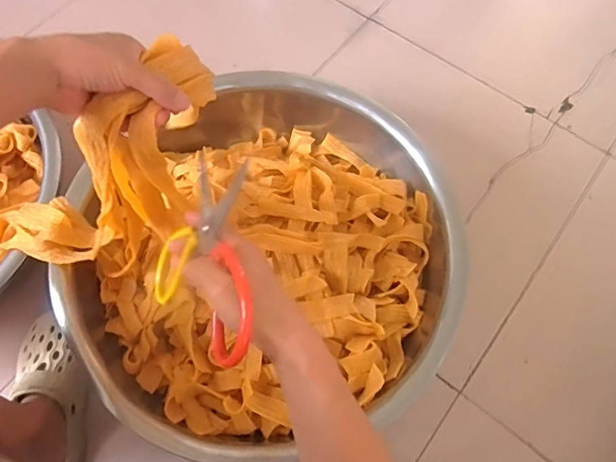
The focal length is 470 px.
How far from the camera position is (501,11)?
1165mm

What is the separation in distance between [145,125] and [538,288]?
2.487 ft

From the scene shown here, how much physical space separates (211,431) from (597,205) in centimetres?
84.2

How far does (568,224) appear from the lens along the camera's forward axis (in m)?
0.931

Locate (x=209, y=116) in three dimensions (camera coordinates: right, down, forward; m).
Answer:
(-0.195, -0.227, 0.913)

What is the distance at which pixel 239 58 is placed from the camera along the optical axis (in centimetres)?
106.3

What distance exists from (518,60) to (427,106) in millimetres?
289

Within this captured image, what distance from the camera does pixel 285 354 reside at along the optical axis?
370mm

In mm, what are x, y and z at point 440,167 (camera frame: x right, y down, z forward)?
(270, -130, 968)

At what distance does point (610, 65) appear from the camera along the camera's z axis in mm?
1106

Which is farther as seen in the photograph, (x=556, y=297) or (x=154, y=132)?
(x=556, y=297)

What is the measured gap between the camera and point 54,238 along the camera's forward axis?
2.122 feet

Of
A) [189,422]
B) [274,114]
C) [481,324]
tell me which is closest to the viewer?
[189,422]

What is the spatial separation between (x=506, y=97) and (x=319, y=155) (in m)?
0.465

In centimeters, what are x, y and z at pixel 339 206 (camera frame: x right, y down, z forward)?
(5.1, -4.0, 75.9)

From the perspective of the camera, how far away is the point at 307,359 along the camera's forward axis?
363 millimetres

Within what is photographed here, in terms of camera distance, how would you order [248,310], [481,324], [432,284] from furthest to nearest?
[481,324], [432,284], [248,310]

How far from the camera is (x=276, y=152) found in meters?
0.872

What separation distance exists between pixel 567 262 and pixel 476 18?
0.637m

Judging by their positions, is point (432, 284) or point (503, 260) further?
point (503, 260)

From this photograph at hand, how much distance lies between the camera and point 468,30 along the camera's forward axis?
44.85 inches

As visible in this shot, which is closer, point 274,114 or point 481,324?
point 481,324

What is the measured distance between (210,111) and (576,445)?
33.80 inches
